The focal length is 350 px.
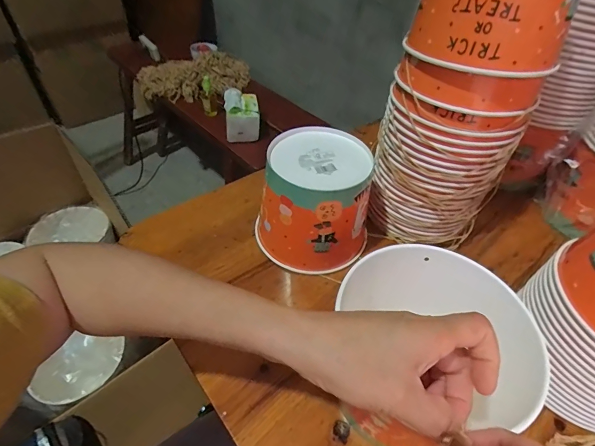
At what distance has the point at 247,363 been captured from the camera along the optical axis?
0.378m

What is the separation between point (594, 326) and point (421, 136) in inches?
9.86

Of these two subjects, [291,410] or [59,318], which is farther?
[291,410]

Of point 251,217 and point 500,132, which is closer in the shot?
point 500,132

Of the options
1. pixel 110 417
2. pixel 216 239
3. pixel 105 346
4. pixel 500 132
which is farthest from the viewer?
pixel 105 346

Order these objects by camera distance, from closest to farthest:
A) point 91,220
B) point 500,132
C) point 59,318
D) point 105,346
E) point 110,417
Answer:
point 59,318
point 500,132
point 110,417
point 105,346
point 91,220

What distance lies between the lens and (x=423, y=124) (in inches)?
15.97

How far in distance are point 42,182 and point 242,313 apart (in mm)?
757

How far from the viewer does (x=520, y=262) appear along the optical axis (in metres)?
0.507

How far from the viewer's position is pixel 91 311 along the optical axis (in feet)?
0.827

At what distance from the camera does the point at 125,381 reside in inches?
23.80

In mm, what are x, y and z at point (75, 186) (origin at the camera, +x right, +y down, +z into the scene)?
(-533, -88, 830)

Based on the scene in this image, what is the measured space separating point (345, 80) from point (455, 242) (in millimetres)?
872

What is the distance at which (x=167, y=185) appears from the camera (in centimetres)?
157.9

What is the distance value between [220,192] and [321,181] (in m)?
0.216

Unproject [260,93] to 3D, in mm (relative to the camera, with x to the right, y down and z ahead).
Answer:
(-139, -485, 1294)

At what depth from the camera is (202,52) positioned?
1.275m

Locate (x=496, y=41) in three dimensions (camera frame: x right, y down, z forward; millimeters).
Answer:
(189, -172, 328)

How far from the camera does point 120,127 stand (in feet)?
4.921

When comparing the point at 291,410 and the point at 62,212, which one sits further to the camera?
the point at 62,212

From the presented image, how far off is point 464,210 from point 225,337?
0.381 metres

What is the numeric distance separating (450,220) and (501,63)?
0.211 metres

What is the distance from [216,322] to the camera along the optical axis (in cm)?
22.4
